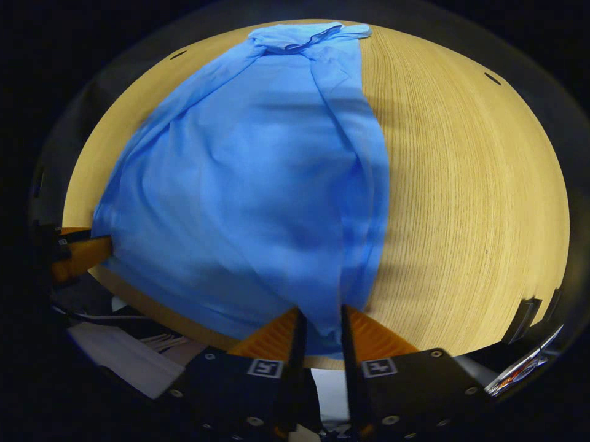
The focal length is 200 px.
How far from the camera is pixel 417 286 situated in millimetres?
116

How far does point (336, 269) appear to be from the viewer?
0.379ft

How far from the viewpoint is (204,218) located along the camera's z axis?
5.20 inches

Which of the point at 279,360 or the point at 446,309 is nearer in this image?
the point at 279,360

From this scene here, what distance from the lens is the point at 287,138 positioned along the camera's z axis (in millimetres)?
132

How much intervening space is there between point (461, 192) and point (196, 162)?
0.222 meters

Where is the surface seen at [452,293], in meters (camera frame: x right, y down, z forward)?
(0.127, 0.068, 0.110)

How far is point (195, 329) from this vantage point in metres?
0.138

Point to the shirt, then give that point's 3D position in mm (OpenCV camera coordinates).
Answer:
[256, 185], at (-27, -28, 131)

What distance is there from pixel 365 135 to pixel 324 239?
0.091m

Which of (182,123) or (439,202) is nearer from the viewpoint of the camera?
(439,202)

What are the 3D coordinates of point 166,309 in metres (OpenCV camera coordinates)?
(-0.133, 0.097, 0.143)

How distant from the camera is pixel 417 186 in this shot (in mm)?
122

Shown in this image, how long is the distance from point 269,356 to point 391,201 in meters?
0.133

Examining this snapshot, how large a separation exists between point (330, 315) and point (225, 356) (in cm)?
7.6

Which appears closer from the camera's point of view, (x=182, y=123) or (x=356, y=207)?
(x=356, y=207)

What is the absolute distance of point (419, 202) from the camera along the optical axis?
0.122 meters

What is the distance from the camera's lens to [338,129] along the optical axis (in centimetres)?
12.8
